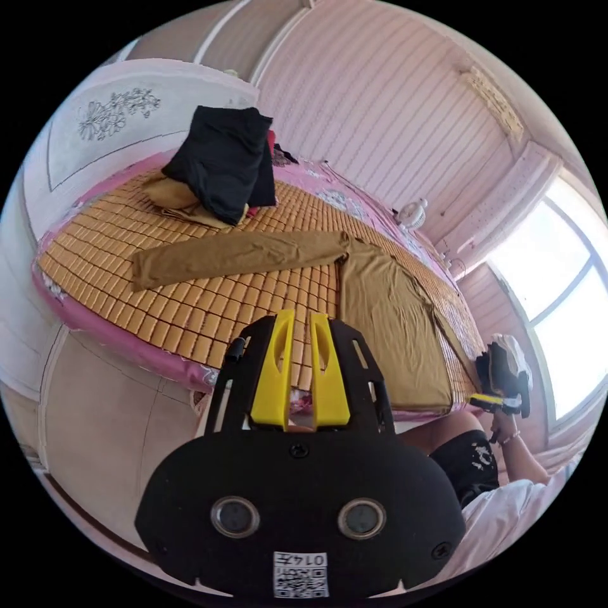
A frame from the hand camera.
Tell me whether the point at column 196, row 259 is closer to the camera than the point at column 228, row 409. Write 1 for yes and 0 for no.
0
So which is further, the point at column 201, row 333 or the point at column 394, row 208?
The point at column 394, row 208.
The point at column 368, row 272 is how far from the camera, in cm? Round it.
59cm.
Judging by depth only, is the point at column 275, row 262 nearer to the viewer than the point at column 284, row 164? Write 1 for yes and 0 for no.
1
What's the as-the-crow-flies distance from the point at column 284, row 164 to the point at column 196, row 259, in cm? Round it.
104cm.
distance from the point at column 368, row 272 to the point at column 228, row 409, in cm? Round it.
61cm.
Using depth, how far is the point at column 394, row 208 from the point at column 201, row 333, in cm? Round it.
234cm.
